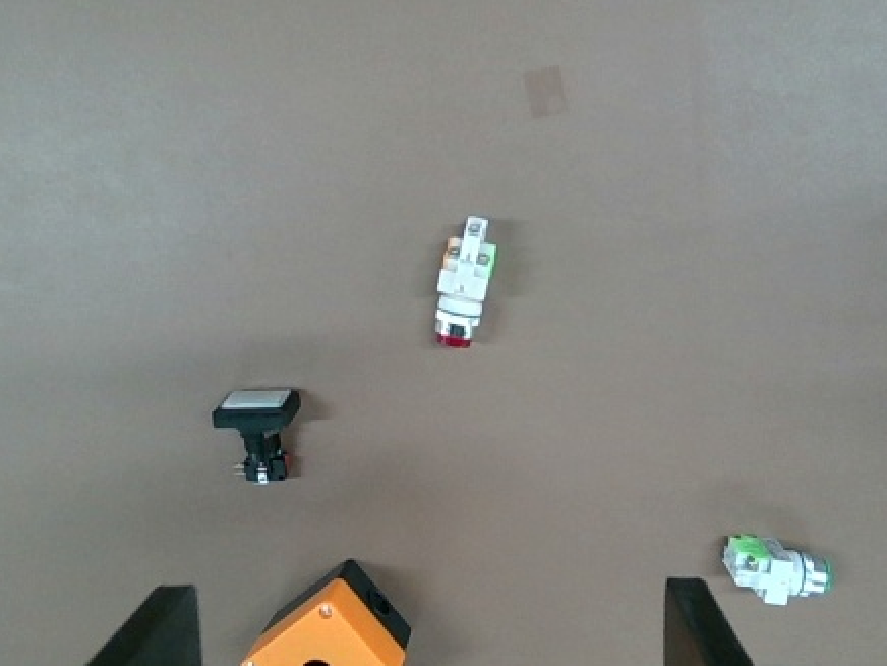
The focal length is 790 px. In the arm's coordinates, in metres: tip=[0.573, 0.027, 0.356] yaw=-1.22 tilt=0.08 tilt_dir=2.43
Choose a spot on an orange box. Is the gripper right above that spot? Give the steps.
Orange box: at (328, 654)
Where the gripper would land: (512, 324)
Offset right in the image ≈ -0.117 m
Offset up in the image ≈ -0.199 m
Image right, in the arm's axes = (cos(yaw), sin(yaw)) = (cos(-1.22), sin(-1.22)) = (0.344, -0.939)
Image up, in the arm's axes = (-sin(yaw), cos(yaw)) = (0.939, 0.344)
Move = offset right × image right + offset up × image up = -0.117 × (0.344, -0.939) + (-0.199) × (0.939, 0.344) = (-0.227, 0.041) m
Goal = tip + move = (0.573, 0.027) + (-0.227, 0.041) = (0.346, 0.068) m
Length of the move = √((-0.227)² + 0.041²) = 0.231 m
Lined up (within 0.02 m)? 0.231 ≥ 0.02, so no
